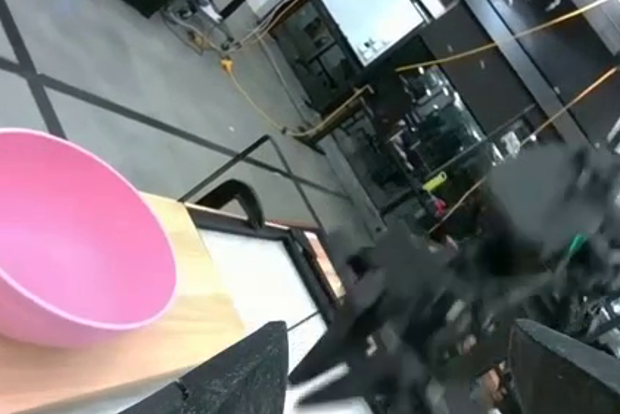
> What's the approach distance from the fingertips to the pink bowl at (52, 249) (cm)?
approx. 22.8 centimetres
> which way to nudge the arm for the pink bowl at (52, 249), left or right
left
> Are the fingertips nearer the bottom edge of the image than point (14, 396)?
no
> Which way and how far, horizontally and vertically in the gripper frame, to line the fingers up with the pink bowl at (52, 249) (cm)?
23.2 centimetres to the left, then 5.6 centimetres down
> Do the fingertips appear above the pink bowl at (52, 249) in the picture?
no
